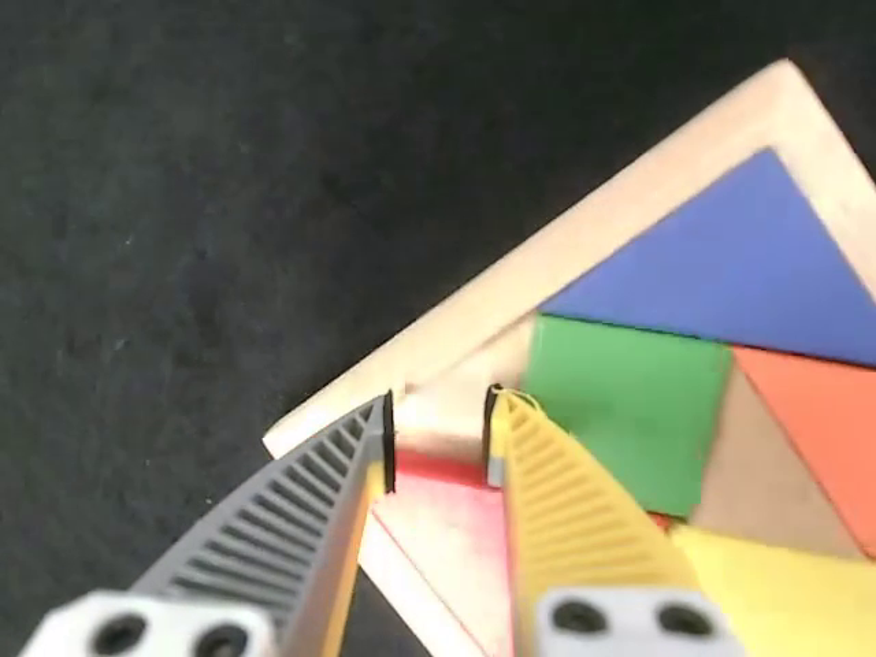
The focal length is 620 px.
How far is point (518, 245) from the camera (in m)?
0.126
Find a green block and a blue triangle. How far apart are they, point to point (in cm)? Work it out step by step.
Green block: at (637, 396), depth ~ 12.5 cm
Blue triangle: at (741, 267), depth ~ 11.9 cm
Offset across the image ~ 3.1 cm
Depth offset = 12.5 - 11.9 = 0.6 cm
Distance = sqrt(offset across the image**2 + depth offset**2) = sqrt(3.1**2 + 0.6**2) = 3.2 cm
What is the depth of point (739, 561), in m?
0.127
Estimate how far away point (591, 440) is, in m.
0.128
